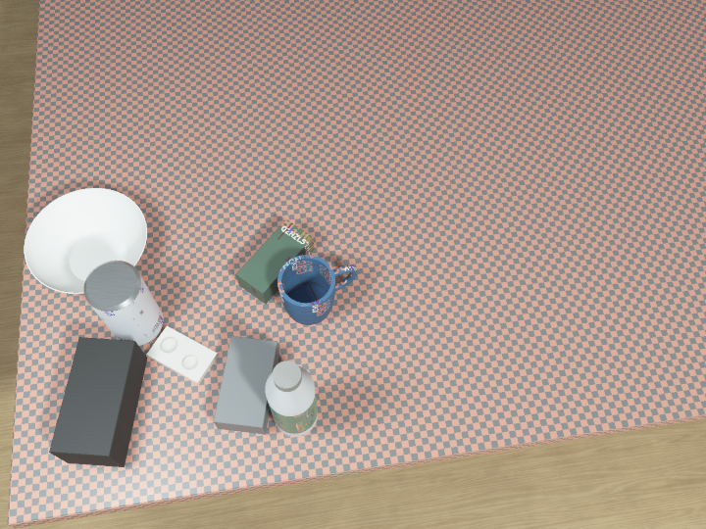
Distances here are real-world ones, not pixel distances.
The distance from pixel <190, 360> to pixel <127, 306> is 12.7 cm.
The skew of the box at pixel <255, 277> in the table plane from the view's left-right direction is 53°.
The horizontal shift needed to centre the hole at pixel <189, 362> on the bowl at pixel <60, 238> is 21.0 cm.
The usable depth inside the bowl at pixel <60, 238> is 5.1 cm.
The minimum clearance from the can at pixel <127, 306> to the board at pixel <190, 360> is 0.5 cm.
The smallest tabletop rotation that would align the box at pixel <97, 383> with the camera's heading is 3°.
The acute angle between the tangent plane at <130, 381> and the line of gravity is 1°.
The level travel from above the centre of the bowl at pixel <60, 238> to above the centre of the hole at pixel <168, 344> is 17.3 cm.
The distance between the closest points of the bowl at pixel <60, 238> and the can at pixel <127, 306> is 0.7 cm.
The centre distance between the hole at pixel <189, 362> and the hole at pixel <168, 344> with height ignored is 3.8 cm.
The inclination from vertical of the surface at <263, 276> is 90°.
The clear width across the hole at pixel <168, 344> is 2.2 cm.
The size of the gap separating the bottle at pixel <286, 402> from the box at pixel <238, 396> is 0.6 cm.
